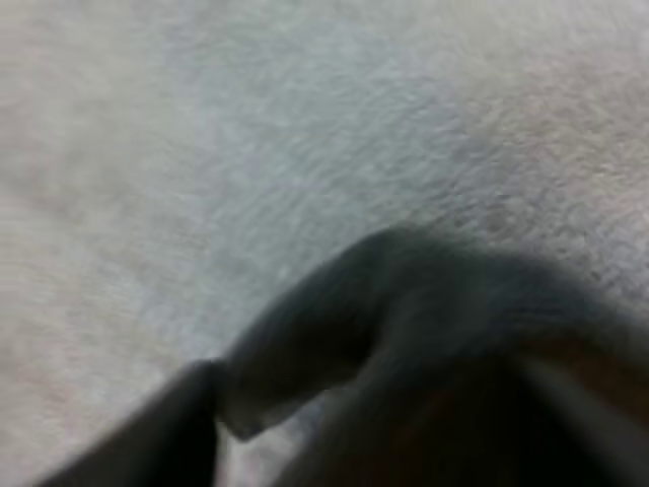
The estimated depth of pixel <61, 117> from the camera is 0.338 meters.
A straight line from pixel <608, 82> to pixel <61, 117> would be 0.278 meters long.
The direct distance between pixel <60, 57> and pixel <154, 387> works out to 0.187 meters.
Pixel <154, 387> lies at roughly 0.312 meters from the camera.
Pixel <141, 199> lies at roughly 0.324 meters from the camera.
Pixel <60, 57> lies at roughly 0.342 meters from the camera.
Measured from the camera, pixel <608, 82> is 0.284 meters away.
